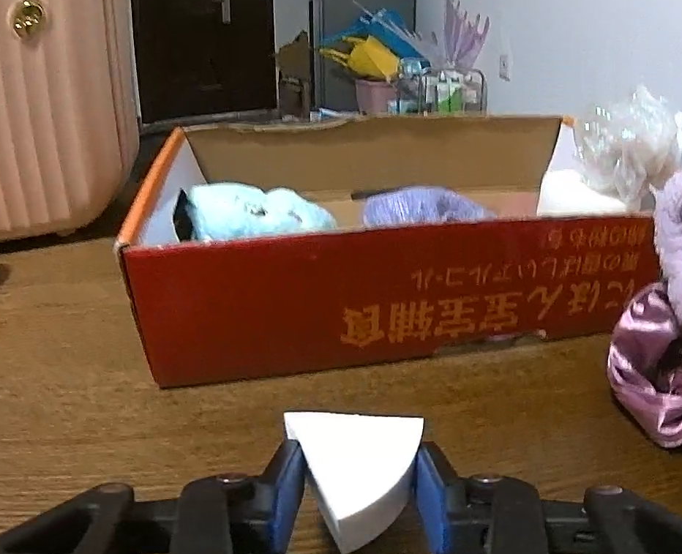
### Distance from camera to the spot at [31, 53]: does it exceed 200 millimeters? Return a boolean.
true

### Tell me how much more distant the spot at [497, 204] is than the spot at [195, 405]. In mm, please.
207

### What is the depth separation between the spot at [608, 20] and the spot at [353, 88], the farther of the two, in mm?
1688

